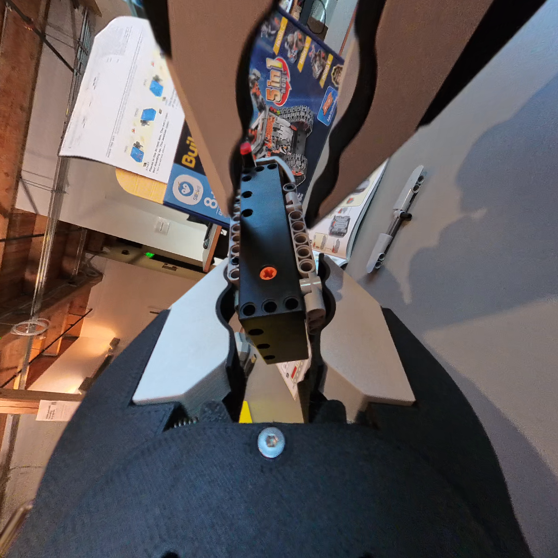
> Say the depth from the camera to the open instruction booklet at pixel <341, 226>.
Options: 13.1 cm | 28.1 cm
28.1 cm
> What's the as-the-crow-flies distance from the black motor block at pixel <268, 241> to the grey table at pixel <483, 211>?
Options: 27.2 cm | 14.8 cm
14.8 cm
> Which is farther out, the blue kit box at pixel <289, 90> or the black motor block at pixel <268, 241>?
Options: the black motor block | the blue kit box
the blue kit box
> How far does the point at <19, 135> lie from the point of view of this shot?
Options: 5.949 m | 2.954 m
2.954 m
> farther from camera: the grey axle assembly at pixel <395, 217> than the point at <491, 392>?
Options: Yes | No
Yes
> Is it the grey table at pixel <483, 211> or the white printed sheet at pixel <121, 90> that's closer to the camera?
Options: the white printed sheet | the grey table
the grey table
